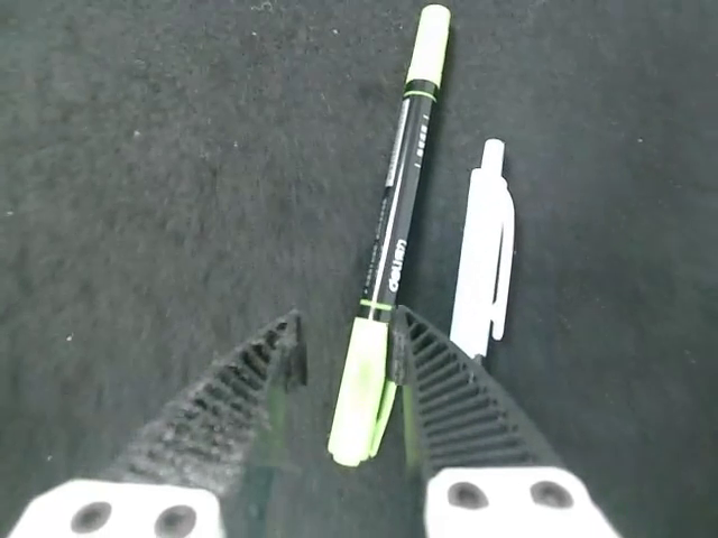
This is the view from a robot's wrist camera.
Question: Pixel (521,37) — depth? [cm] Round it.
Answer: 16 centimeters

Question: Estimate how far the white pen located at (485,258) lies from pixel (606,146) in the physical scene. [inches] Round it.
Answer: 2 inches

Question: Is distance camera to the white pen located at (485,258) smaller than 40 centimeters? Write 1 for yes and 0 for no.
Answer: 1

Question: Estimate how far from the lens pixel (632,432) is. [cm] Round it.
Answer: 15 centimeters

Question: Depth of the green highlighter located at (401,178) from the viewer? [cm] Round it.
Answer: 15 centimeters

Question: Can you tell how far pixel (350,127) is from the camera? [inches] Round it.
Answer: 6 inches

